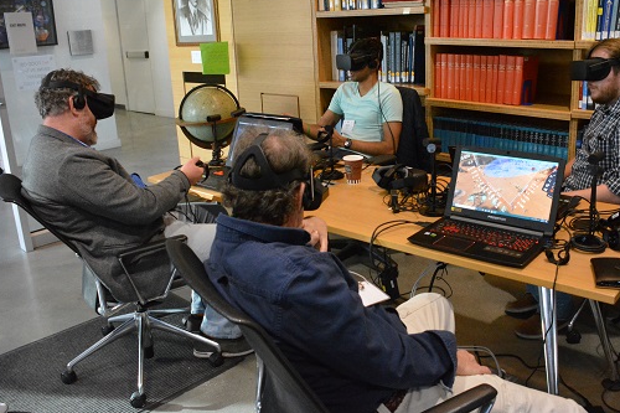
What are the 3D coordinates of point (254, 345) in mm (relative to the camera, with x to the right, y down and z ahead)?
(-106, 267, 1173)

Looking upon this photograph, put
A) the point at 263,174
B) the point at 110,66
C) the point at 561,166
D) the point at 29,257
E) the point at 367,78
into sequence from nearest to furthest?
the point at 263,174, the point at 561,166, the point at 367,78, the point at 29,257, the point at 110,66

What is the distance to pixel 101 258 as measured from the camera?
235 cm

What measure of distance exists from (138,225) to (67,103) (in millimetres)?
546

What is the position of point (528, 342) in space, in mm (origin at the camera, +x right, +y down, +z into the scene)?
(981, 611, 2681)

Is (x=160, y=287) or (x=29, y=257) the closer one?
(x=160, y=287)

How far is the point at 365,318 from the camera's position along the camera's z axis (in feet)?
4.25

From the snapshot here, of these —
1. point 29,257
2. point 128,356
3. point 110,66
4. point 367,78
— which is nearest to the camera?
point 128,356

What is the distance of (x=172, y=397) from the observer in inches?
98.0

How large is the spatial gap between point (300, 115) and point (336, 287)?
3173mm

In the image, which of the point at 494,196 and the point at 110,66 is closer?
the point at 494,196

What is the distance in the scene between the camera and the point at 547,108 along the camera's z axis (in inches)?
126

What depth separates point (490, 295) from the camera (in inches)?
123

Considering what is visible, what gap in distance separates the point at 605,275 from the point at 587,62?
117 centimetres

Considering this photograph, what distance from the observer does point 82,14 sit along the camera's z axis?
20.7ft

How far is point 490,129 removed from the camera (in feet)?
11.4

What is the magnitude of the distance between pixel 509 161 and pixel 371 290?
0.67m

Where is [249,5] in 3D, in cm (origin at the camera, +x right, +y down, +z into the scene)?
(-43, -144, 431)

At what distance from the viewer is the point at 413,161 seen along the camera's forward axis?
341cm

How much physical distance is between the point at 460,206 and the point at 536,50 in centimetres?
182

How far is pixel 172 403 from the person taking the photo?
2452mm

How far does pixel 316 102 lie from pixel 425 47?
0.90 metres

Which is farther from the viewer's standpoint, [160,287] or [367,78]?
[367,78]
